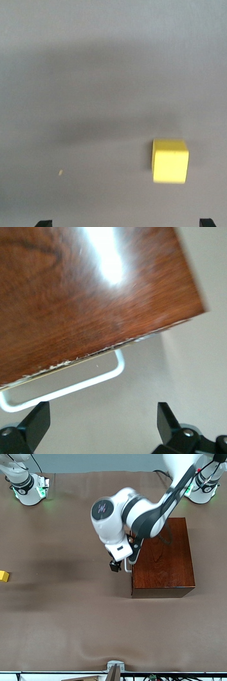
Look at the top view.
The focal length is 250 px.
Input: What side-to-side motion aligns the claw with the block seen at x=169, y=161? Answer in a sentence.
Output: Compared with the fingertips, the block seen at x=169, y=161 sits off to the side by 52 mm to the right.
Input: How far forward is the block seen at x=169, y=161, measured from the fingertips along where the gripper points? Answer in a sentence.
Output: The along-axis distance from the fingertips to the block seen at x=169, y=161 works out to 204 mm.
